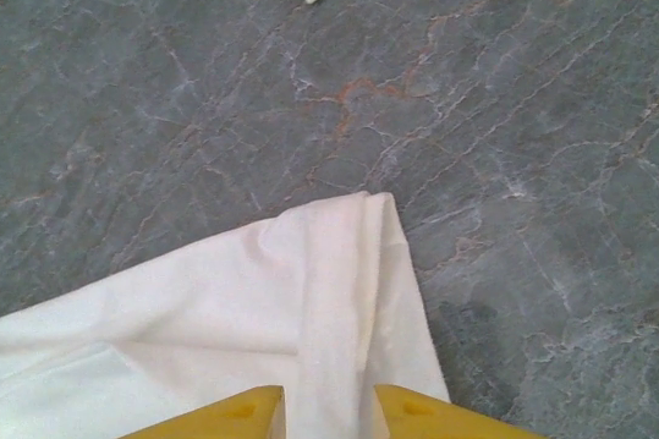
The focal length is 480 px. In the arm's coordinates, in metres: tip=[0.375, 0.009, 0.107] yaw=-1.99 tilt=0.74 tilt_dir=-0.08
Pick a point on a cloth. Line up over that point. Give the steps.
Cloth: pixel (301, 301)
Where the gripper would land: (396, 377)
Gap right in the image ≈ -0.035 m
Gap up in the image ≈ 0.027 m
Image right, in the arm's axes = (cos(yaw), sin(yaw)) = (cos(-1.99), sin(-1.99)) = (-0.407, -0.913)
Image up, in the arm's axes = (-sin(yaw), cos(yaw)) = (0.913, -0.407)
Move = gap right · image right + gap up · image up = -0.035 · (-0.407, -0.913) + 0.027 · (0.913, -0.407) = (0.039, 0.021) m
New position = tip + move = (0.375, 0.009) + (0.039, 0.021) = (0.414, 0.030) m
Distance to move = √(0.039² + 0.021²) = 0.044 m
Lined up before the move (within 0.02 m)? 0.044 ≥ 0.02, so no
